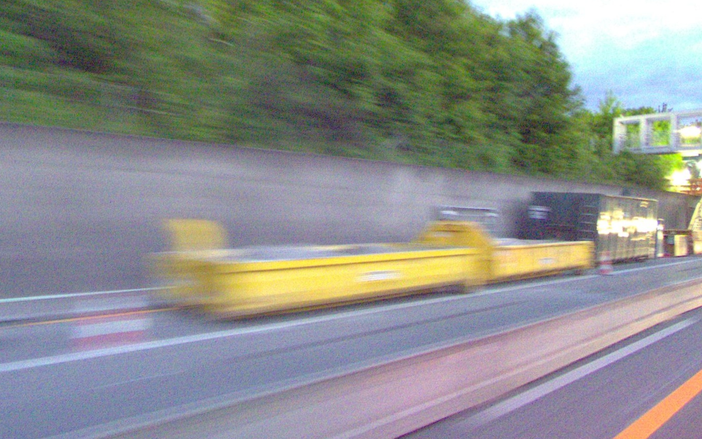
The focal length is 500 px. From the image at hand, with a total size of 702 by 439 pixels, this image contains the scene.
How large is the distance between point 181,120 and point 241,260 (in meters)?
6.63

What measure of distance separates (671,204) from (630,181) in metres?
6.86

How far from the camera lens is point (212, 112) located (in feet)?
41.1

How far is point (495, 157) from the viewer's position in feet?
69.9

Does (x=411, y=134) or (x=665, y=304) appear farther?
(x=411, y=134)

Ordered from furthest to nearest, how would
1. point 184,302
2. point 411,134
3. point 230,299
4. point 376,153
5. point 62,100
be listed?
point 411,134, point 376,153, point 62,100, point 184,302, point 230,299

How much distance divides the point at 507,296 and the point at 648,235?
1463 cm

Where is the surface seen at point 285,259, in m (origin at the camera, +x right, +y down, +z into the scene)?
(-0.95, 0.55, 7.22)

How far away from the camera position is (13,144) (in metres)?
8.03

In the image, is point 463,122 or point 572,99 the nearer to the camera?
point 463,122

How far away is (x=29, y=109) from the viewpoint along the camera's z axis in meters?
9.94

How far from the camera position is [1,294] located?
7691mm

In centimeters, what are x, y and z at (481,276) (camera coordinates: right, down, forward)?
(273, 117, 1097)

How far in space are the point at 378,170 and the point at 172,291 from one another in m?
7.88

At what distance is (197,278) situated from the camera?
7.93 m

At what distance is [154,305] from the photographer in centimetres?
829

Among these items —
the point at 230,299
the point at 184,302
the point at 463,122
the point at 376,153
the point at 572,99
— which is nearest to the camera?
the point at 230,299

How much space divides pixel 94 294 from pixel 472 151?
15.6 meters

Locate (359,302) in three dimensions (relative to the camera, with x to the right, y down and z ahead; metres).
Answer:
(0.15, 1.48, 9.37)

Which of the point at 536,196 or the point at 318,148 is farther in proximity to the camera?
the point at 536,196

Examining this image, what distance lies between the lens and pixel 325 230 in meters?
13.3

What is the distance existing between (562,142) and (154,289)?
23090 millimetres

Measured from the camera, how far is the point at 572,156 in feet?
98.8
